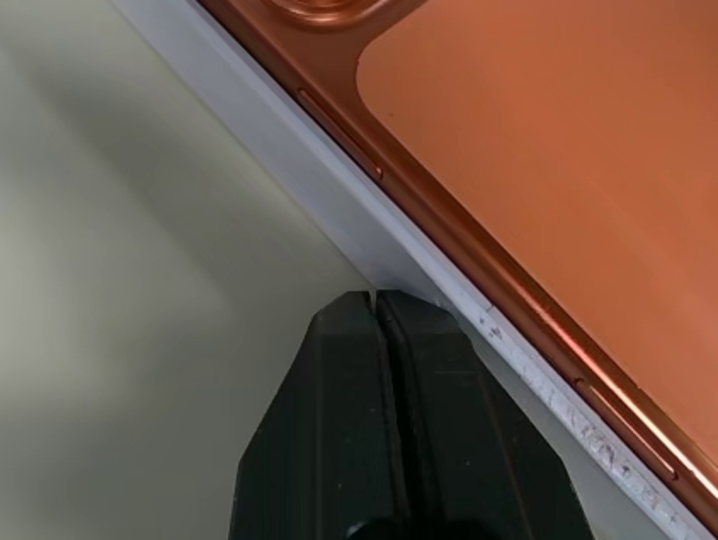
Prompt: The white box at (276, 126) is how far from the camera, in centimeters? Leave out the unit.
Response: 9.4

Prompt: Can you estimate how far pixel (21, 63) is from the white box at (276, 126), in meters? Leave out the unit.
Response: 0.050

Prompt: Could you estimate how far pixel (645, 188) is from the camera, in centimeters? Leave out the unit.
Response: 9.5

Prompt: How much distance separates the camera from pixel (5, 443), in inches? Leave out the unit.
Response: 3.6

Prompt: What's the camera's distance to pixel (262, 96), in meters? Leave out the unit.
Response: 0.091

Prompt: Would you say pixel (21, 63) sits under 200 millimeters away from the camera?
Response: Yes

